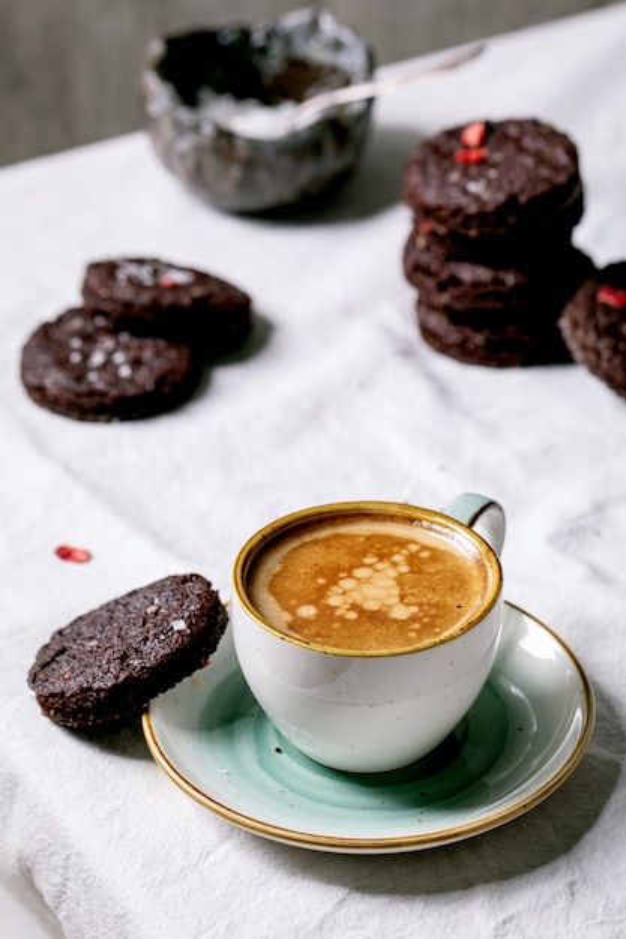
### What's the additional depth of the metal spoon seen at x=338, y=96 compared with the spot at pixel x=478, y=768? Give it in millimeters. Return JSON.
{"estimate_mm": 353}

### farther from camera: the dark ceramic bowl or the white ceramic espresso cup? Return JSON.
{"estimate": "dark ceramic bowl"}

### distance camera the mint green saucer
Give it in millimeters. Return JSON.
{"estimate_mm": 457}

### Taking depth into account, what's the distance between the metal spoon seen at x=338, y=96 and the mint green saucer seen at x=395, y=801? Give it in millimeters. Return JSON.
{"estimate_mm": 437}

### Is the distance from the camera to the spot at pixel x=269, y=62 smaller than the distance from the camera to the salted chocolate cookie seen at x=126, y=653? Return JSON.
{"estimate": false}

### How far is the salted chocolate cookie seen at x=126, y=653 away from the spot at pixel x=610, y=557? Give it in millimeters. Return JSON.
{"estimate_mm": 173}

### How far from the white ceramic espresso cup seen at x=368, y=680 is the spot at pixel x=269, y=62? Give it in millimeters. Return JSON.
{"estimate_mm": 501}

